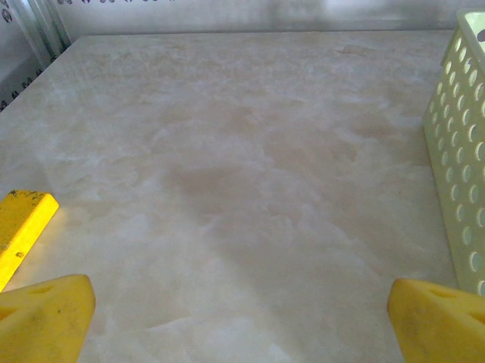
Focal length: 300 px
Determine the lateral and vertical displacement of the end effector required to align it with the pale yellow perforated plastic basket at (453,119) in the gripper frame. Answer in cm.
The sideways and vertical offset from the gripper's axis to the pale yellow perforated plastic basket at (453,119) is 13.6 cm to the right and 2.7 cm up.

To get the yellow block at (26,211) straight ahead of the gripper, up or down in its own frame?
In the tool frame, the vertical direction toward the yellow block at (26,211) is down.

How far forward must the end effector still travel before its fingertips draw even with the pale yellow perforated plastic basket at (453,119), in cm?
The pale yellow perforated plastic basket at (453,119) is 11.9 cm ahead.

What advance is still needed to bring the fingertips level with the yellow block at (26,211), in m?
0.089 m.

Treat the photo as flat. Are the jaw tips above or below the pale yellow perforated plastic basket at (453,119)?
In the photo, the jaw tips are below the pale yellow perforated plastic basket at (453,119).

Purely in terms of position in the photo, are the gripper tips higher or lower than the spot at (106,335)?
In the photo, the gripper tips appear higher than the spot at (106,335).

